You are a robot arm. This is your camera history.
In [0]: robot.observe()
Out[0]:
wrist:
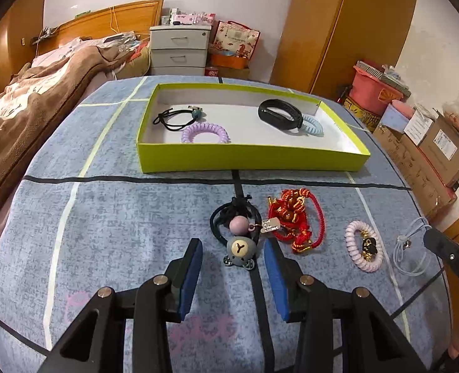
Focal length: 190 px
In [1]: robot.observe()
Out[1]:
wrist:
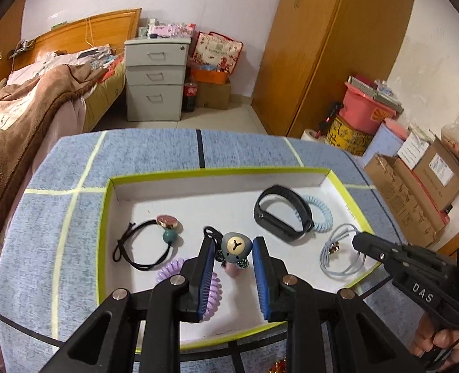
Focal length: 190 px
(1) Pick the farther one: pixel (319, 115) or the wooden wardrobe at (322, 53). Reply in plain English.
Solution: Of pixel (319, 115) and the wooden wardrobe at (322, 53), the more distant from the viewpoint is pixel (319, 115).
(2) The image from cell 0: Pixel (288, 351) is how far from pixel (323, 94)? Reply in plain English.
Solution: The direct distance between pixel (323, 94) and pixel (288, 351) works out to 1.217 metres.
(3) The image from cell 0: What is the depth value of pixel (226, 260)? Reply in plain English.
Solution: The camera is separated from pixel (226, 260) by 0.128 metres.
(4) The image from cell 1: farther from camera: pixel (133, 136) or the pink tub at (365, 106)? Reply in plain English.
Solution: Given pixel (133, 136) and the pink tub at (365, 106), the farther one from the lens is the pink tub at (365, 106).
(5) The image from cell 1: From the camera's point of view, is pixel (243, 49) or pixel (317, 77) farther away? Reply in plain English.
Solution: Between pixel (317, 77) and pixel (243, 49), the more distant from the lens is pixel (243, 49).
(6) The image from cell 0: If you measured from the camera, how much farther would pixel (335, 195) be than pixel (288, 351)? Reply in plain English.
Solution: The camera's distance to pixel (335, 195) is greater than its distance to pixel (288, 351) by 0.103 metres.
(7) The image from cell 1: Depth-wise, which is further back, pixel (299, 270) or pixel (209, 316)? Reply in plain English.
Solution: When pixel (299, 270) and pixel (209, 316) are compared by camera distance, the farther is pixel (299, 270).
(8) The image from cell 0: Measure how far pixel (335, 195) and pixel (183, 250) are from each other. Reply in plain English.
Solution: The distance separating pixel (335, 195) and pixel (183, 250) is roughly 0.166 metres.
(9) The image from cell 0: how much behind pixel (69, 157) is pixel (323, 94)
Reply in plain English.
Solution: The depth gap between pixel (69, 157) and the farther pixel (323, 94) is 0.800 metres.
